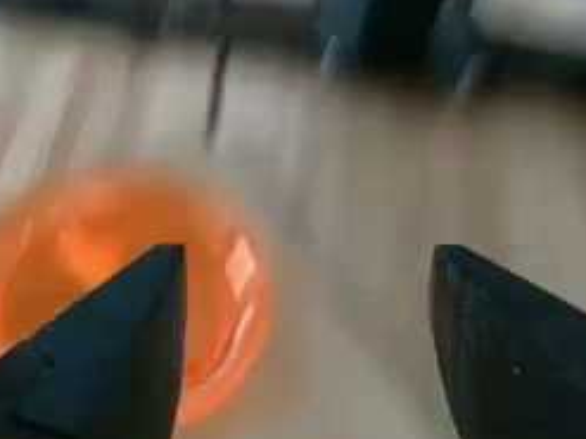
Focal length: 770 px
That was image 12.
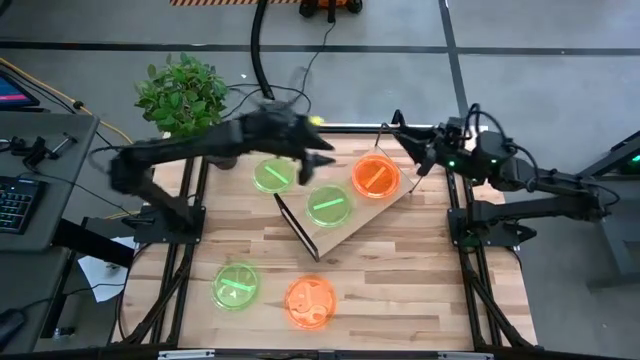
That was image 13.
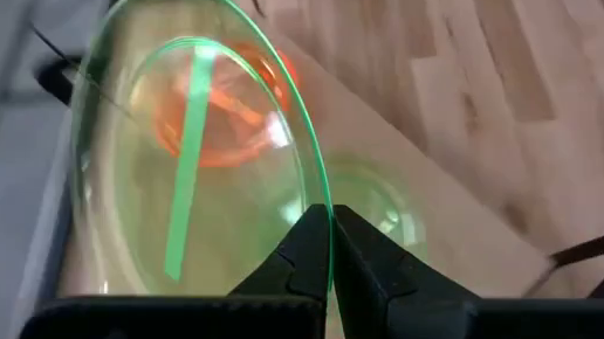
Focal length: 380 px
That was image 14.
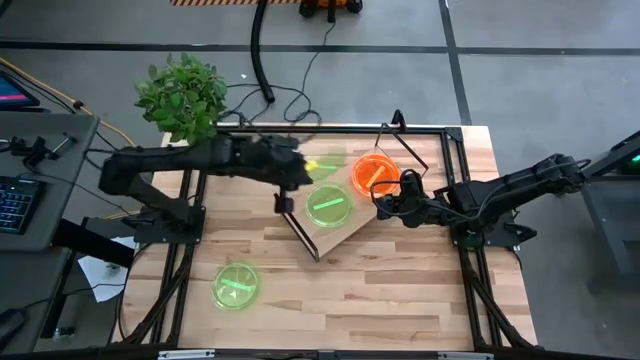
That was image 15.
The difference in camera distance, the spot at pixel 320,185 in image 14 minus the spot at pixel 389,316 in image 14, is two inches.
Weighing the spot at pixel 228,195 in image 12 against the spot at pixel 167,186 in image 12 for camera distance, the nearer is the spot at pixel 167,186 in image 12.
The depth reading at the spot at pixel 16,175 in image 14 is twenty inches.
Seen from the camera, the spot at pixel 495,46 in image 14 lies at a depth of seventeen inches.
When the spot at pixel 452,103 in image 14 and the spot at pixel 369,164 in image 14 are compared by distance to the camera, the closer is the spot at pixel 369,164 in image 14.
